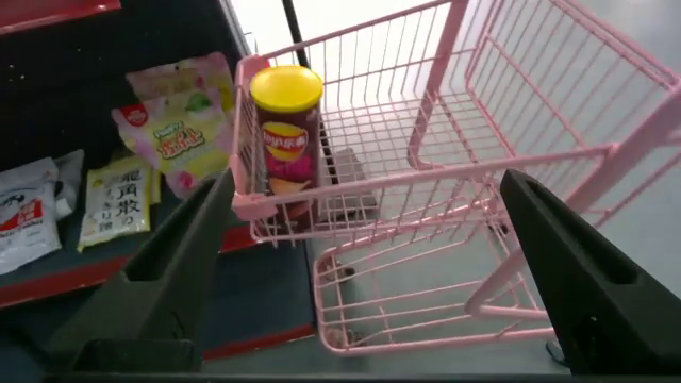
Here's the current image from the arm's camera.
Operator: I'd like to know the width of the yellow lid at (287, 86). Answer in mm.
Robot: Somewhere near 66 mm.
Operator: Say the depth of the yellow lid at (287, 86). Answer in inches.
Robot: Around 12.6 in.
